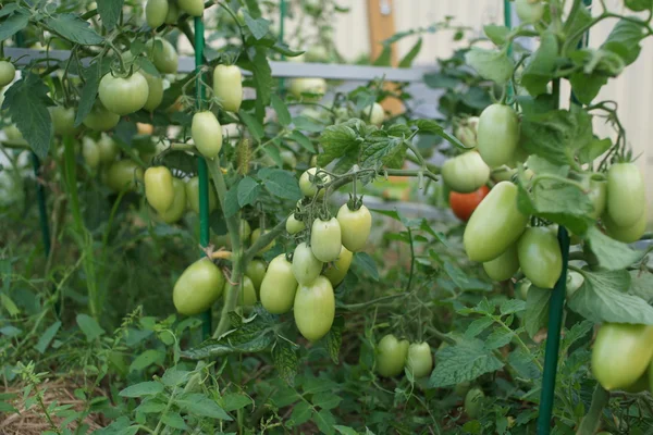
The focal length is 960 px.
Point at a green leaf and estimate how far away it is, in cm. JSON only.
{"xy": [557, 204], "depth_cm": 80.3}
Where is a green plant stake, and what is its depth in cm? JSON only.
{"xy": [201, 166], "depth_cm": 119.9}
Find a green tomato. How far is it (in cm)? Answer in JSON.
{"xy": [494, 224], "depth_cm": 84.7}
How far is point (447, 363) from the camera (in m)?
1.037
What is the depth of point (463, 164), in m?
1.503
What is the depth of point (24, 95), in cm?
117.9
